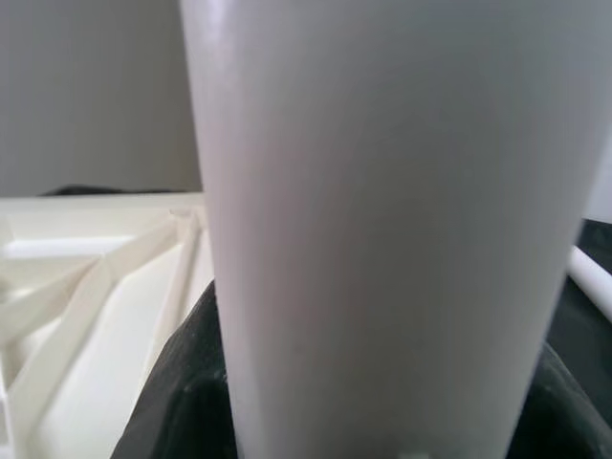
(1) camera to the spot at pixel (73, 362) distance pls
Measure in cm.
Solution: 26.2 cm.
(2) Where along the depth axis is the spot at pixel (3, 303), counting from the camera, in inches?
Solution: Maybe 13.2 in.
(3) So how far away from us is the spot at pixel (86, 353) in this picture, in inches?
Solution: Approximately 10.7 in.
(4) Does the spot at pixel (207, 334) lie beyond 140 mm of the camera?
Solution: no
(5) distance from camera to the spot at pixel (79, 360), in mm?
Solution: That's 264 mm.
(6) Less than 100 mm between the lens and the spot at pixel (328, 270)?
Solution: yes
